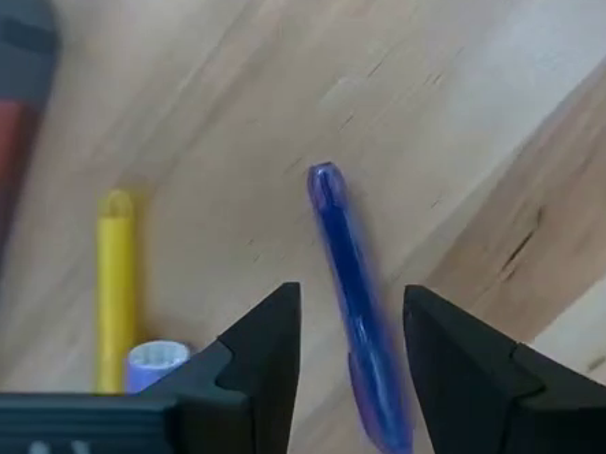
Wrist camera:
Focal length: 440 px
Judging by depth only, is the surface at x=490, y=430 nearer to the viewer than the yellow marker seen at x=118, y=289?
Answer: yes
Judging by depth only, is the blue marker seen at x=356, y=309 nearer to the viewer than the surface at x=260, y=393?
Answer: no
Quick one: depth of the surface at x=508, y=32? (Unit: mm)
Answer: 112 millimeters
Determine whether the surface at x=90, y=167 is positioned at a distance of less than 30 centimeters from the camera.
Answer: yes
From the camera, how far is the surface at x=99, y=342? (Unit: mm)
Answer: 137 millimeters
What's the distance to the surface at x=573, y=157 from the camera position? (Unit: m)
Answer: 0.115 meters
